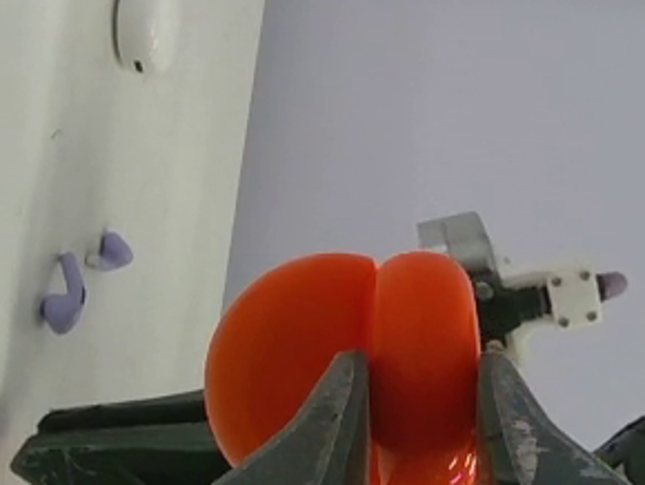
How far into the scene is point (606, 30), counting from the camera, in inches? 35.9 inches
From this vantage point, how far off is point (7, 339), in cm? 31.0 centimetres
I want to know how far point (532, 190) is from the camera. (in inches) 35.3 inches
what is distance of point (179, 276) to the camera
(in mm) 600 millimetres
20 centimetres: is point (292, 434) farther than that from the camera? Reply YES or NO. NO
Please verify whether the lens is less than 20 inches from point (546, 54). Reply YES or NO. NO
